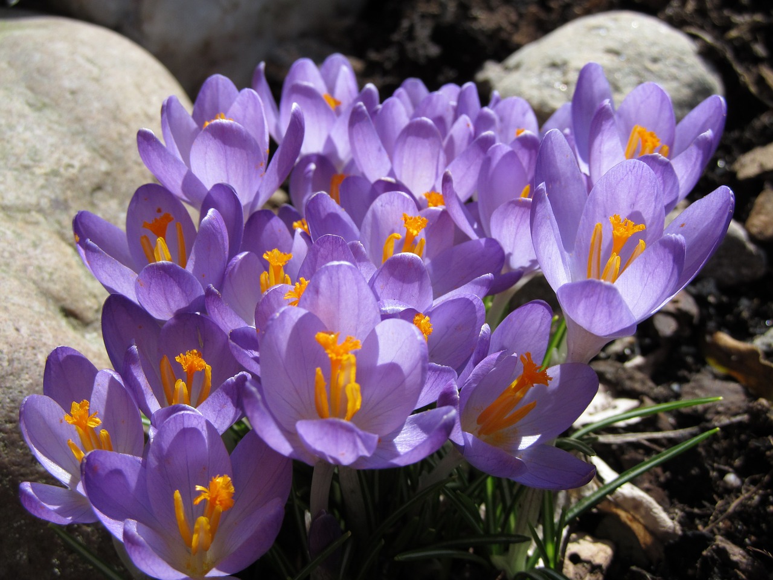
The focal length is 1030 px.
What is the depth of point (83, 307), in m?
0.349
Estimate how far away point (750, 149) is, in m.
0.479
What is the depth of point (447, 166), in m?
0.323
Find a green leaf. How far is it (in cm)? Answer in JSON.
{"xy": [634, 474], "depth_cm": 30.1}
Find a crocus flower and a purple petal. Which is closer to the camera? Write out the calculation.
Crocus flower: pixel (618, 246), depth ≈ 27.1 cm
Purple petal: pixel (412, 440), depth ≈ 24.6 cm
Compare the depths: 24.6 < 27.1
Answer: purple petal
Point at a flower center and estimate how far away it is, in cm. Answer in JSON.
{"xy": [204, 521], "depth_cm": 24.3}
